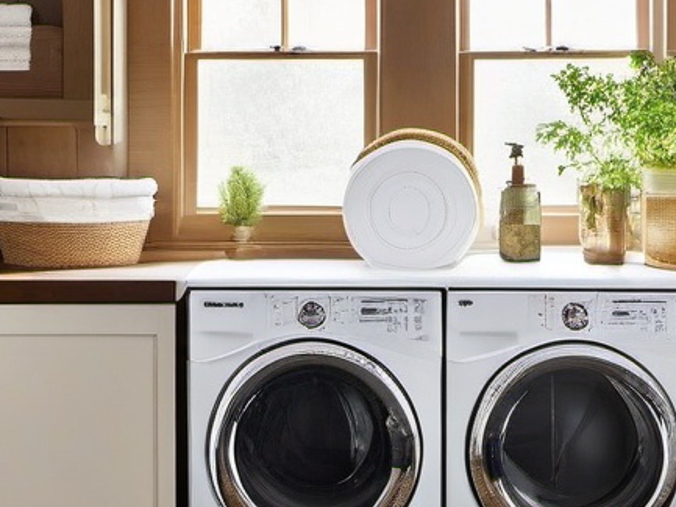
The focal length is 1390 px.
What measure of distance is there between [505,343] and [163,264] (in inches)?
37.4

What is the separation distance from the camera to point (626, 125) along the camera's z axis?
3.50 meters

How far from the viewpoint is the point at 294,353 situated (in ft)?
10.4

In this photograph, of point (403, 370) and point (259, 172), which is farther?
point (259, 172)

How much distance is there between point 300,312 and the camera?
3.17 metres

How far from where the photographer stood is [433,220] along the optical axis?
132 inches

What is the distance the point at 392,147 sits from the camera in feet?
11.1

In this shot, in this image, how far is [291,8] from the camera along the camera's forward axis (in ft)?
12.8

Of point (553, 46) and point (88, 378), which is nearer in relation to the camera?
point (88, 378)

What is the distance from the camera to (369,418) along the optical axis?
321cm

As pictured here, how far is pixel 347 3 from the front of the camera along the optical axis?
154 inches

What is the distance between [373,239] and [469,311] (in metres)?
0.33

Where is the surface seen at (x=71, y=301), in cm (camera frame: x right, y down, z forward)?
(-62, 11, 322)

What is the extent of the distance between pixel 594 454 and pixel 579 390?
150 millimetres

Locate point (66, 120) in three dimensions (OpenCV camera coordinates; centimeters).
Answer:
(-69, -34, 354)

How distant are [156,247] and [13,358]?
2.45 ft

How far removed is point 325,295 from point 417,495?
0.50 m

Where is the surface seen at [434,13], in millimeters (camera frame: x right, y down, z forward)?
(270, -671, 3864)

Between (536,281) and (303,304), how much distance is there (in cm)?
53

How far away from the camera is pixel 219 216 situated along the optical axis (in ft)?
12.8
